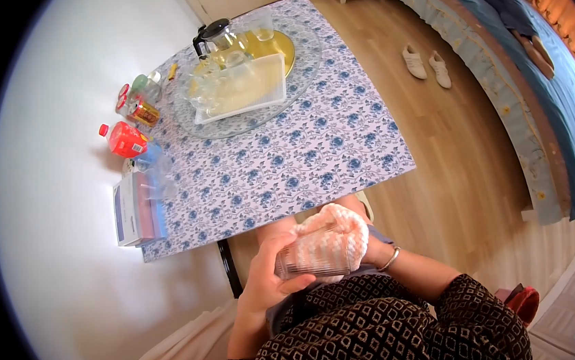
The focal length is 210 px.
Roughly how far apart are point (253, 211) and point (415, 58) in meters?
1.352

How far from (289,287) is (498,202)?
1.369 m

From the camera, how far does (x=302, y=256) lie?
261 millimetres

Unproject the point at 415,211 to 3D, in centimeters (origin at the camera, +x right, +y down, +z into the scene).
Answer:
(61.5, 14.9, 87.5)

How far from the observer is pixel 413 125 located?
0.960 metres

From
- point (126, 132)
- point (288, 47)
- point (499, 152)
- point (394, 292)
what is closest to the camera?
point (394, 292)

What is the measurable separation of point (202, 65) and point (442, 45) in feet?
5.433

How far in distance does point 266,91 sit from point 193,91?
0.605 ft

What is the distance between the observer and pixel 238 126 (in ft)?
1.677

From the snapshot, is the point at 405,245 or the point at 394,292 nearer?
the point at 394,292

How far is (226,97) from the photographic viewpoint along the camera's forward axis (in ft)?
1.676

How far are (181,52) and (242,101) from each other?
52.6cm

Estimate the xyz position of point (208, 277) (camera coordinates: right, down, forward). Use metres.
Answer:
(-0.357, 0.417, 0.803)

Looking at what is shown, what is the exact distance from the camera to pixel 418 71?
95.3 cm

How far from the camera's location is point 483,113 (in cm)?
88.1

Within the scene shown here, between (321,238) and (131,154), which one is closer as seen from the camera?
(321,238)

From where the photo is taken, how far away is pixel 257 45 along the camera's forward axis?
0.542m

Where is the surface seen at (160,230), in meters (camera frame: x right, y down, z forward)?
(-0.359, 0.132, 0.496)

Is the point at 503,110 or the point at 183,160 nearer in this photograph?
the point at 183,160

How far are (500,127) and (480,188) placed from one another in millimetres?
526

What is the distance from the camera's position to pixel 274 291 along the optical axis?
0.821 feet

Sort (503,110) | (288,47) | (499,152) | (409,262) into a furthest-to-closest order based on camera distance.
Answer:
(499,152) > (503,110) > (288,47) > (409,262)

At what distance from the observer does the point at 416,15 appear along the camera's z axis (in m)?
1.115
